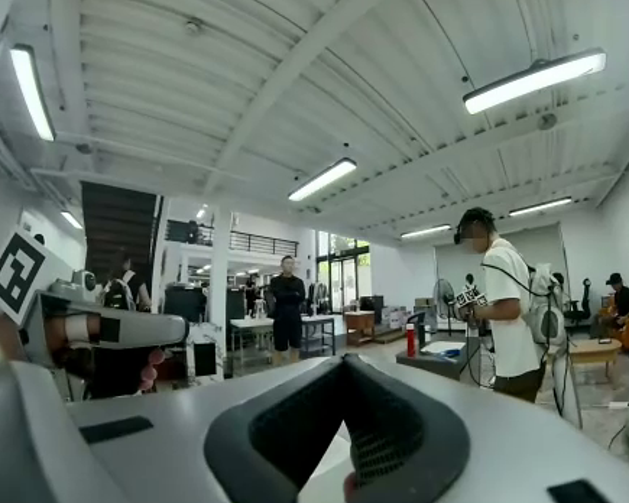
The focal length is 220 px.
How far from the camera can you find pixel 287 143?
2.413 meters

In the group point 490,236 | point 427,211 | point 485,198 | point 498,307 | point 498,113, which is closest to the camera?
point 498,307

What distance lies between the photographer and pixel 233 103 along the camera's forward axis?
1.798m

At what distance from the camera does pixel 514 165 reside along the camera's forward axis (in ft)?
7.617

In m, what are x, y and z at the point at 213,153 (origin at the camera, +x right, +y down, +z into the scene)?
(-1.306, -1.225, 2.572)

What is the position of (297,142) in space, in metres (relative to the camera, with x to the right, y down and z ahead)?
(-0.219, -1.251, 2.374)

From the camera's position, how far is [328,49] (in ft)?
4.174

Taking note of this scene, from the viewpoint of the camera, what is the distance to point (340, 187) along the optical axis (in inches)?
133.85

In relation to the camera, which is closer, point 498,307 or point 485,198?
point 498,307

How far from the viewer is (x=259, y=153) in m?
2.593

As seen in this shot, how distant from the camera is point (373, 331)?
498.7 centimetres

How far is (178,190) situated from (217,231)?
91.2 cm

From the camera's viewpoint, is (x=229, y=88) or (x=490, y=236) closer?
(x=490, y=236)

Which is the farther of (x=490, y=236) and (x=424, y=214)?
(x=424, y=214)

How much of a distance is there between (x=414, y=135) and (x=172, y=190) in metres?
3.418

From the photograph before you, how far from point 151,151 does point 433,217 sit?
5.071 m

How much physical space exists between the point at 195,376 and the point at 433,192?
455.5 centimetres

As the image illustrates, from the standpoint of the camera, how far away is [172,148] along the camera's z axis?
7.827 ft

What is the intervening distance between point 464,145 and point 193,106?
2.913m

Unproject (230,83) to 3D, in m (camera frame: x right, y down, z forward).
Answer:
(-0.753, -1.426, 1.569)

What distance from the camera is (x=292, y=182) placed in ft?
10.901

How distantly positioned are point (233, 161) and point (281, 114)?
1.082 metres

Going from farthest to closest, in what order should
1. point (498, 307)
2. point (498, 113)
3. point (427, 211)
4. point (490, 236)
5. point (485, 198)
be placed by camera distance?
point (427, 211) > point (485, 198) > point (498, 113) > point (490, 236) > point (498, 307)
